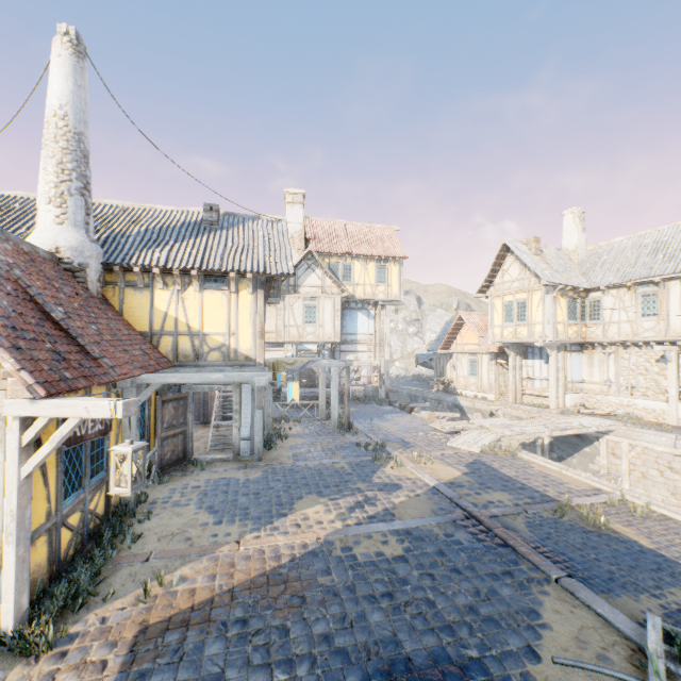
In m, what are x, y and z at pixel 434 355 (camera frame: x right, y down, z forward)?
(9.22, 1.51, 33.34)

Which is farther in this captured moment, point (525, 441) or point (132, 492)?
point (525, 441)

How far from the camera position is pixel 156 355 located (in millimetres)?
9453

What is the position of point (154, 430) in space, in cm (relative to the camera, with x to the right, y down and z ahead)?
(-538, 261, 988)

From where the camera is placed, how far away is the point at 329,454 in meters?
11.3

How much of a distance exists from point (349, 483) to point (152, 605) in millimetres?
5097

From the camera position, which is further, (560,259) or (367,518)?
(560,259)

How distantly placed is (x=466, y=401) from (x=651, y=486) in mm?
10397

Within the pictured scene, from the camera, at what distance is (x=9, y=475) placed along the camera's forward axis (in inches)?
157

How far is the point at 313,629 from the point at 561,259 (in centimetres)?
2322

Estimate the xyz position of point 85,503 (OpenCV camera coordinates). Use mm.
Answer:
(-4362, 2796, 5828)

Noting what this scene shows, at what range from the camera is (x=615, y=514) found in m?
7.34

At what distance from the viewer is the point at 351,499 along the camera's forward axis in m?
7.95

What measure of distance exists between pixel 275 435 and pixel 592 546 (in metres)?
9.90

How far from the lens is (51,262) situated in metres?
8.11

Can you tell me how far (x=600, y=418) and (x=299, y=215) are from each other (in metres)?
21.5

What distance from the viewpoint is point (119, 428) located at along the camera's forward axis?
23.7 ft

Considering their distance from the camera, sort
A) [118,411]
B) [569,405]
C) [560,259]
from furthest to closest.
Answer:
1. [560,259]
2. [569,405]
3. [118,411]

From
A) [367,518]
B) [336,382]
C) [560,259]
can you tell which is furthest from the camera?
[560,259]

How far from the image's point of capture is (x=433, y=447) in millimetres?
12234

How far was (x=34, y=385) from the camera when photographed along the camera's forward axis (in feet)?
12.9

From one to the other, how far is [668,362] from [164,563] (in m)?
21.5

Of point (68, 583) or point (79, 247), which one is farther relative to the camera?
point (79, 247)
